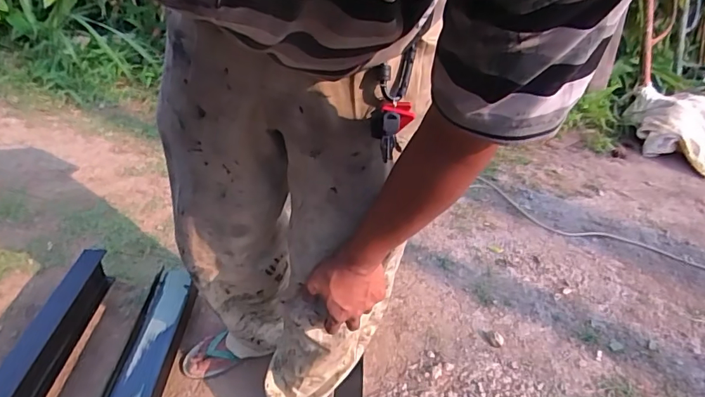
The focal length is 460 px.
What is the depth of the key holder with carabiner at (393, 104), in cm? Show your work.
Opposite edges: (414, 40), (385, 162)
Actual span ≈ 13.9 cm
Apparent span = √((414 - 385)² + (162 - 40)²) = 125 px
Distance = focal length × actual span / apparent span = 460 × 13.9 / 125 = 51.2 cm
